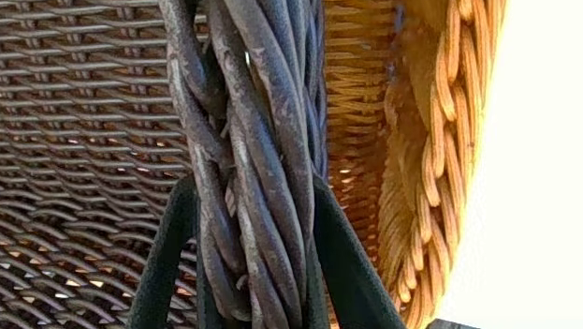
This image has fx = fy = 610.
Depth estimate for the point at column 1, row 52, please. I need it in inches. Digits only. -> 10
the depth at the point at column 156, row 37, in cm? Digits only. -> 24
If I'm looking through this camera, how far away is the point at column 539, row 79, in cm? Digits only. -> 29
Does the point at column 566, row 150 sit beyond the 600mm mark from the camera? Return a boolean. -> false
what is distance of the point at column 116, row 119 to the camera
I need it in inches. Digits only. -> 10
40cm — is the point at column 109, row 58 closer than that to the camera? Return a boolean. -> true
